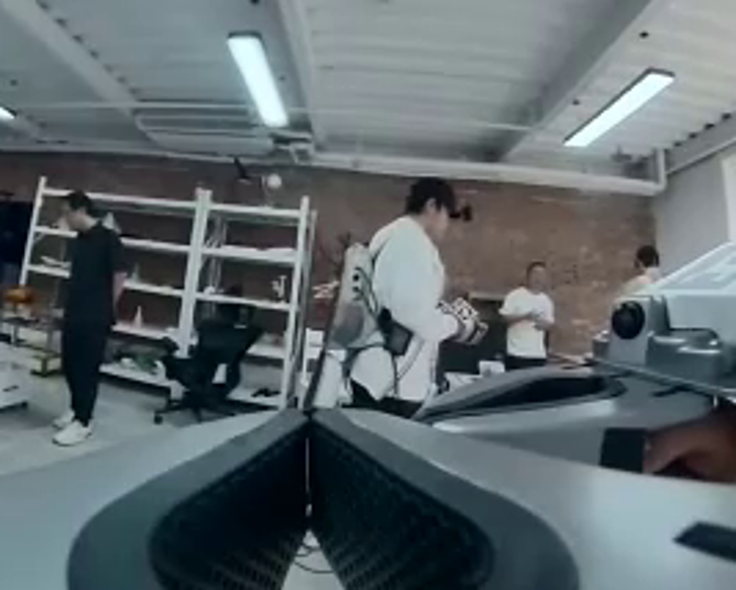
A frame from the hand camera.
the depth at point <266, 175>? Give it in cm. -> I'd say 397.4cm.
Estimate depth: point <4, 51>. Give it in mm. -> 2447mm or so.
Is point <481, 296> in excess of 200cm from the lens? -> Yes.
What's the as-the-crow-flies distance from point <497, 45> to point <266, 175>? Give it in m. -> 2.490m
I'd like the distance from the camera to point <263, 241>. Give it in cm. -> Looks like 429.9cm.
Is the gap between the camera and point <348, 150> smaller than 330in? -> Yes.
